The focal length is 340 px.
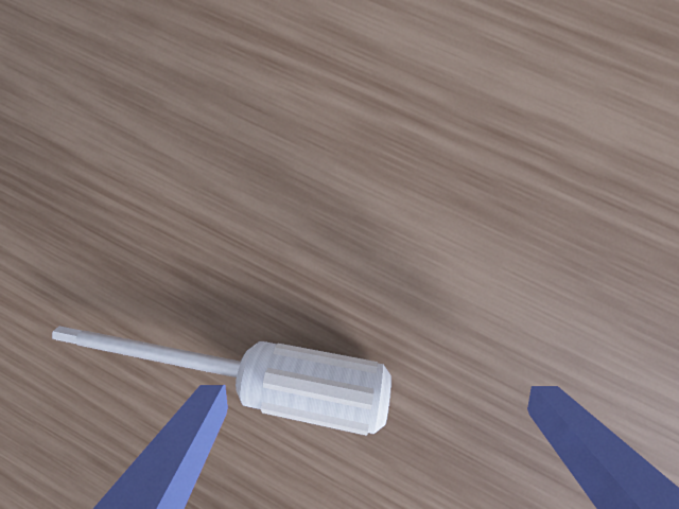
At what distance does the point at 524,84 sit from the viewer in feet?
0.350

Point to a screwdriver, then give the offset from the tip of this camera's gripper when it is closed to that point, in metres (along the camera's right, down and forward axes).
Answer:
(278, 379), offset (-0.029, -0.003, 0.005)

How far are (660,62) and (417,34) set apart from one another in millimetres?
73

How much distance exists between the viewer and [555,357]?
111 mm

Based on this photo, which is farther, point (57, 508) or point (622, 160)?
point (57, 508)

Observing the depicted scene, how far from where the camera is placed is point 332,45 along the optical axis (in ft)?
0.375

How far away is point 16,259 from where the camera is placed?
13.7cm

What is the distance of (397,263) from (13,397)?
169 millimetres

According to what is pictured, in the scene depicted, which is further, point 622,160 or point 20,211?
point 20,211

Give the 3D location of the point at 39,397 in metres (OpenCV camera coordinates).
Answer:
(-0.125, 0.059, 0.140)

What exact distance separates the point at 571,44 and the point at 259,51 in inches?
3.96

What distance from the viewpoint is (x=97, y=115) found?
0.128 metres

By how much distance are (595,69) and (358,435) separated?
14.3 centimetres

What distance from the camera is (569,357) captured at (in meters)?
0.110

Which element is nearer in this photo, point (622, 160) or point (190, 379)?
point (622, 160)

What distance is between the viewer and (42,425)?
0.462ft

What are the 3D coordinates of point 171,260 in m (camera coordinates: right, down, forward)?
(-0.064, 0.002, 0.128)

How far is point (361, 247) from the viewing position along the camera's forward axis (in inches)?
4.62
